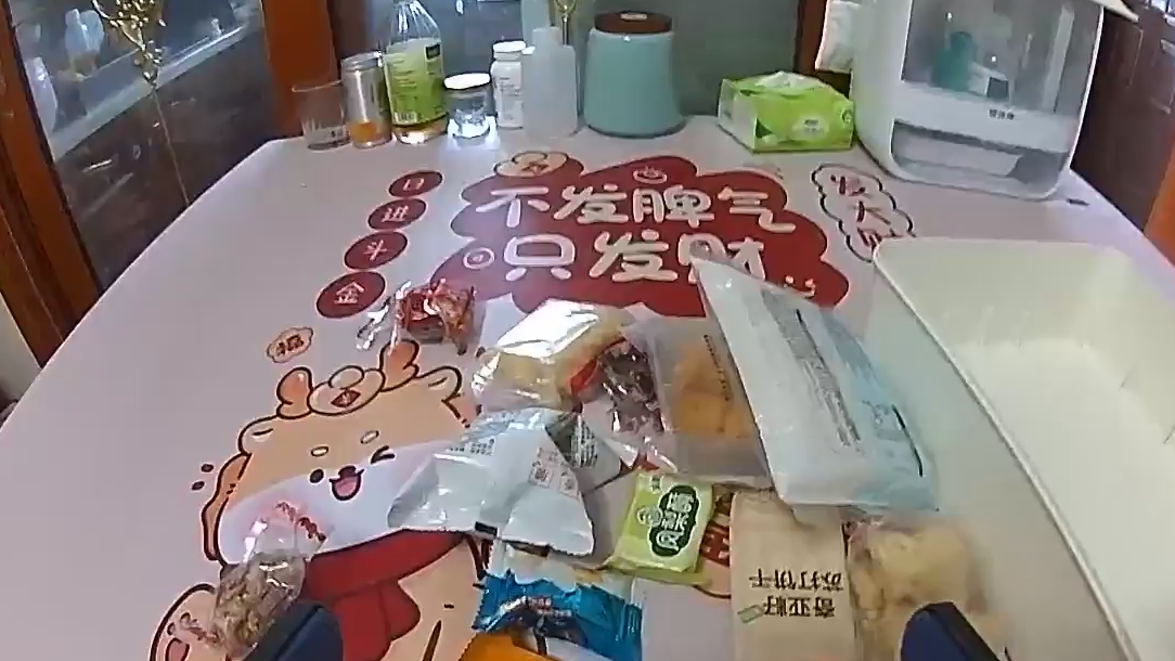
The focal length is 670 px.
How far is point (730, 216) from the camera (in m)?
0.57
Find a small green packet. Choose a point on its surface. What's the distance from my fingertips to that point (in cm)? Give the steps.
Where the fingertips would meet: at (613, 592), depth ≈ 13.1 cm
Small green packet: at (670, 514), depth ≈ 32.0 cm
Forward = object depth − fingertip depth = 32.0 − 13.1 = 18.9 cm
Right of the fingertips ≈ 2.7 cm
Down from the fingertips ≈ 1.1 cm
Distance = √(forward² + right² + down²) = √(18.9² + 2.7² + 1.1²) = 19.1 cm
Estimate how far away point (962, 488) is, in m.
0.31
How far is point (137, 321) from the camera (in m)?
0.48
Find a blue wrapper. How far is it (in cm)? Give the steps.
Pixel: (585, 616)
Opposite edges: (483, 594), (640, 635)
Size in the image = √((640 − 483)² + (635 − 594)²) = 162 px
Actual size ≈ 7.2 cm
Depth = focal length × actual size ÷ size in the image = 670 × 7.2 ÷ 162 = 29.8 cm
